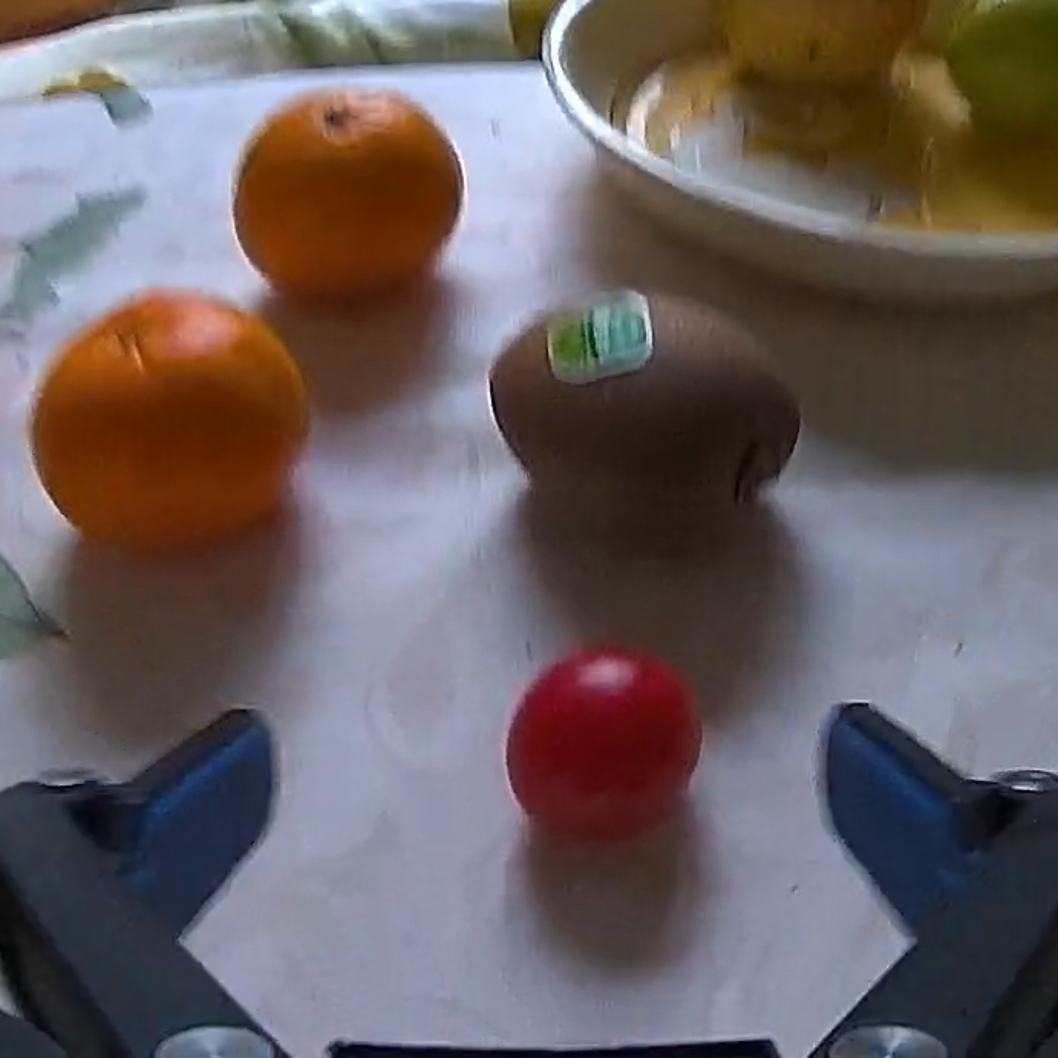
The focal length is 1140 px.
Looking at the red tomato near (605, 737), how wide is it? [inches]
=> 1.2
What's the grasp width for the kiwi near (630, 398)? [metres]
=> 0.040
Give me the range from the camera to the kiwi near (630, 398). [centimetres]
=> 20.8
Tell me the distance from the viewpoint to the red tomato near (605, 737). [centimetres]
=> 17.5
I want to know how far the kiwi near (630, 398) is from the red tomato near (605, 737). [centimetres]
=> 6.4
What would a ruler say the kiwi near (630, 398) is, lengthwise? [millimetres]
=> 60
